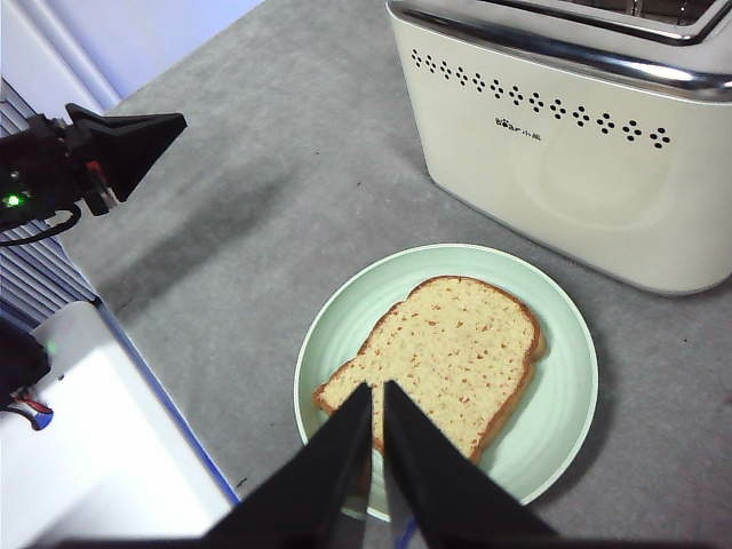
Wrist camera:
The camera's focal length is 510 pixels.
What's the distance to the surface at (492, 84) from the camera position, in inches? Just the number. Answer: 11.7
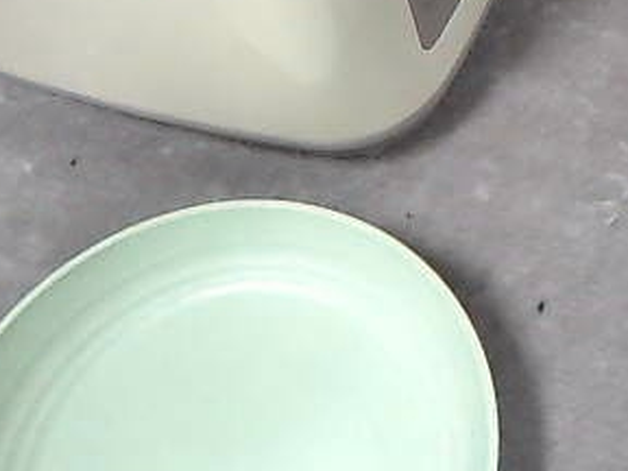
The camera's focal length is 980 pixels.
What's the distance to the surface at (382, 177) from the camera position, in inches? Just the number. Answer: 15.6
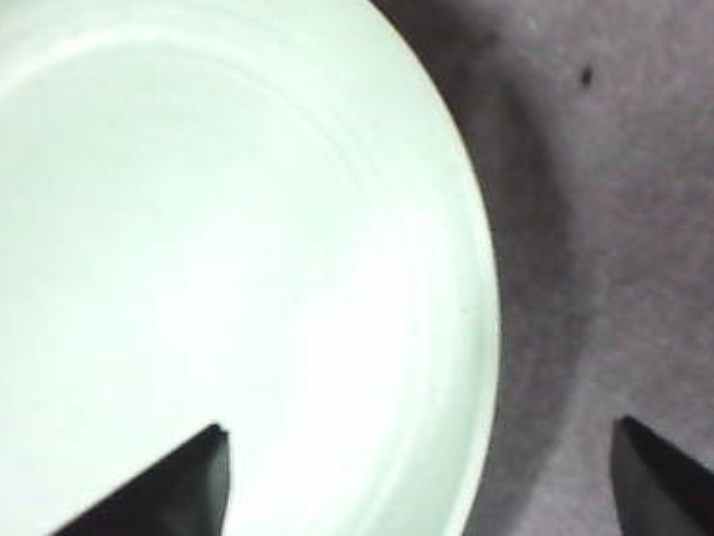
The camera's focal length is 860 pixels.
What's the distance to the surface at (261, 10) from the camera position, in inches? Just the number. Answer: 8.0
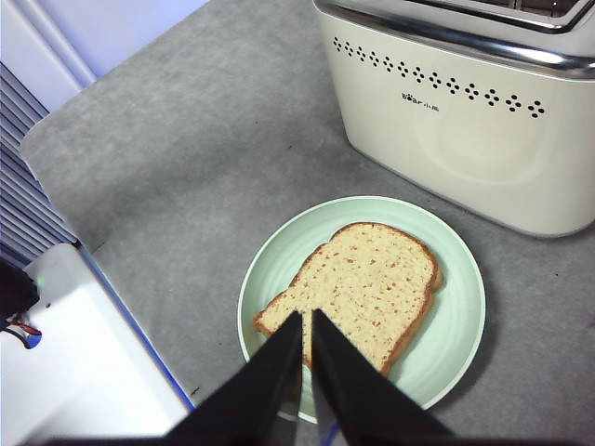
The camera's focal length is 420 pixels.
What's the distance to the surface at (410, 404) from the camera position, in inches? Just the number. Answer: 2.9
